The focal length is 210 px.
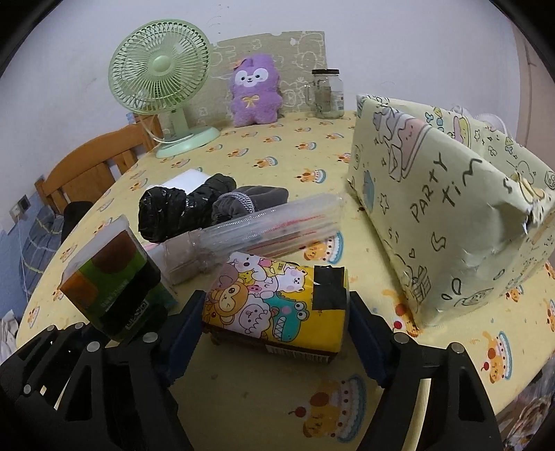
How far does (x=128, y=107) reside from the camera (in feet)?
0.932

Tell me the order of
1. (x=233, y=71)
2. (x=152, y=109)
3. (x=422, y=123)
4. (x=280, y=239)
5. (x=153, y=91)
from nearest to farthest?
(x=422, y=123) < (x=280, y=239) < (x=153, y=91) < (x=152, y=109) < (x=233, y=71)

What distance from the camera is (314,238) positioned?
0.495 ft

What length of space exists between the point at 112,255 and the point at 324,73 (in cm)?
55.7

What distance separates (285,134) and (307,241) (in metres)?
0.323

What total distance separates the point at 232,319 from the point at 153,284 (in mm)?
53

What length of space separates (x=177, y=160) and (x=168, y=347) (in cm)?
40.4

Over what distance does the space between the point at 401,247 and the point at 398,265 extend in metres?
0.013

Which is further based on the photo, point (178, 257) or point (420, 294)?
point (178, 257)

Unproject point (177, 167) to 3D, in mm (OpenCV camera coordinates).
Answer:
(-180, -129, 344)

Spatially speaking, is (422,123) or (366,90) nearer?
(422,123)

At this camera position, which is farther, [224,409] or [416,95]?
[416,95]

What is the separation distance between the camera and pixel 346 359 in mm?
96

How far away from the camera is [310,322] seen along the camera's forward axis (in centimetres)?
9.2

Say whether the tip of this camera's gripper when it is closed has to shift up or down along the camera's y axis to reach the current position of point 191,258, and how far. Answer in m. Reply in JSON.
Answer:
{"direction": "up", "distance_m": 0.023}

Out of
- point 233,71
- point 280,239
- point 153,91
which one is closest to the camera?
point 280,239

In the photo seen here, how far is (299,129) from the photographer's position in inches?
16.24

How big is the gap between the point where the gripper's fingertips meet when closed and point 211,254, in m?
0.053

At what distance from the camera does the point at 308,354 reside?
8.9cm

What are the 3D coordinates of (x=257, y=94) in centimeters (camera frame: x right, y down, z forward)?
(-4.7, -36.2, 44.6)

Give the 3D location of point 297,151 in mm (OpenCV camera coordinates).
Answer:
(34, -137, 312)

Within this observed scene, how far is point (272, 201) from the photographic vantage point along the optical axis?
0.515 ft

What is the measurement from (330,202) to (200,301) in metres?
0.104

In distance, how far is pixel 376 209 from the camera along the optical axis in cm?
14.5

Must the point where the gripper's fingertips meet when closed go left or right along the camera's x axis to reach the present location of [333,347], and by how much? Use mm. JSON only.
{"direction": "right", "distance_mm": 24}

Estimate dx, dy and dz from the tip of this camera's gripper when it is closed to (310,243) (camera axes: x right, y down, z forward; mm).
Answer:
(25, -33, 30)

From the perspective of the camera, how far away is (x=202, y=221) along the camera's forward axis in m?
0.162
